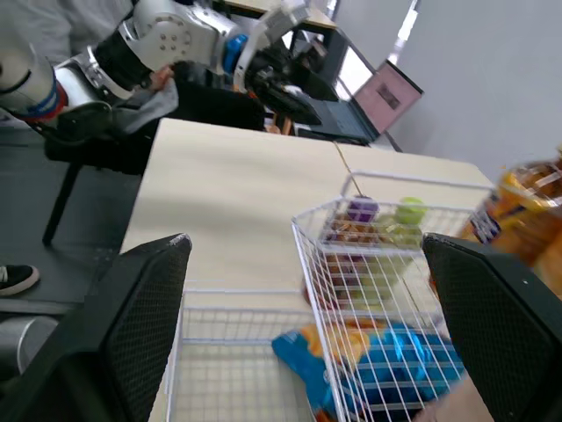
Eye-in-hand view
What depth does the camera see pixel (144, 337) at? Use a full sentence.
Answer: Pixel (144, 337) appears at a camera distance of 68 mm.
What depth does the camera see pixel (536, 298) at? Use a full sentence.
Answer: Pixel (536, 298) appears at a camera distance of 65 mm.
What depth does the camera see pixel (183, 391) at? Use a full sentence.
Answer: Pixel (183, 391) appears at a camera distance of 336 mm.
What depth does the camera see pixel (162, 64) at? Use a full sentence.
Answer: Pixel (162, 64) appears at a camera distance of 402 mm.
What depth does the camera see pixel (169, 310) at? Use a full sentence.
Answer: Pixel (169, 310) appears at a camera distance of 84 mm.
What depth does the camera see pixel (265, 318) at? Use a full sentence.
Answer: Pixel (265, 318) appears at a camera distance of 416 mm.
